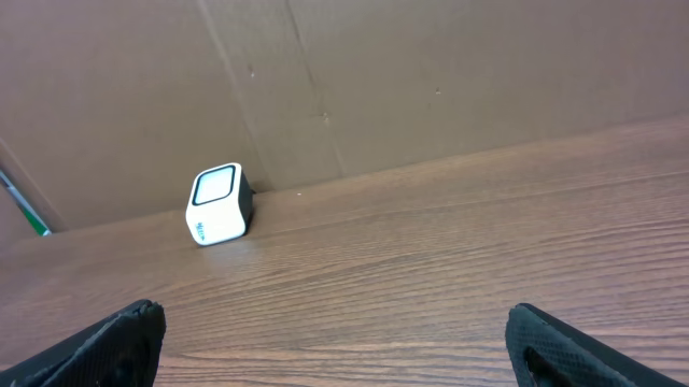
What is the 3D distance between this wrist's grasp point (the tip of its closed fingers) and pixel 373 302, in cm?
27.3

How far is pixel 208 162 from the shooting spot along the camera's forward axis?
0.711 meters

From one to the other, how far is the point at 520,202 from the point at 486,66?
0.756ft

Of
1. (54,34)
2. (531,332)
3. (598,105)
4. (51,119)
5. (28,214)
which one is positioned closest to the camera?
(531,332)

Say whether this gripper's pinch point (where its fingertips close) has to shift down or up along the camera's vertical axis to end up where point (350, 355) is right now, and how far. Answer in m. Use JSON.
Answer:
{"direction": "down", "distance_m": 0.108}

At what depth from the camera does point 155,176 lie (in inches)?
29.68

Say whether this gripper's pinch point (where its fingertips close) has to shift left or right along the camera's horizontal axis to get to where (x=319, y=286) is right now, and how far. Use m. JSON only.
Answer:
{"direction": "left", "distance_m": 0.025}

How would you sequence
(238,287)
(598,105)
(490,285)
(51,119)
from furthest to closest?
1. (51,119)
2. (598,105)
3. (238,287)
4. (490,285)

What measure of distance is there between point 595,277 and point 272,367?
29.9cm

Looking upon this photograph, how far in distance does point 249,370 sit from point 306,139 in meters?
0.418

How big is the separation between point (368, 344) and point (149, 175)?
0.651 meters

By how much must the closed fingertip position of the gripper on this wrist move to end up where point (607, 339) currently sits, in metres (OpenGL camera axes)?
(0.196, -0.073, -0.159)

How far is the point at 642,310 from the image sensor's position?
26.6 centimetres

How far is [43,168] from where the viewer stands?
0.806 meters

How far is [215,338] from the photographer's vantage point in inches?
14.67

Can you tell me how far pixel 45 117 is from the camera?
2.401ft

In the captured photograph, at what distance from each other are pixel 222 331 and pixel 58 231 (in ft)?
2.587

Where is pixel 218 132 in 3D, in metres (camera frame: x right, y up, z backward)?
(-0.238, 0.115, -0.673)

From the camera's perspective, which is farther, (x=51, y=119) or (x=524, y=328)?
(x=51, y=119)

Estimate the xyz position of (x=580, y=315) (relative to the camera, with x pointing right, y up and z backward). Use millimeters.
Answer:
(192, -99, -277)

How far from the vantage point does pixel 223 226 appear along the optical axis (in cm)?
55.6

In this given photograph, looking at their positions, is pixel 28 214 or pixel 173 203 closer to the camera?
pixel 173 203

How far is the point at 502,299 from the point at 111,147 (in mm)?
789

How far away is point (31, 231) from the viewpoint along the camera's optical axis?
3.103 ft

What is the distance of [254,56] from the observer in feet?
1.929

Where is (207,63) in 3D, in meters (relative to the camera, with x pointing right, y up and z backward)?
(-0.235, 0.225, -0.609)

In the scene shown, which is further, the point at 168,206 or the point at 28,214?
the point at 28,214
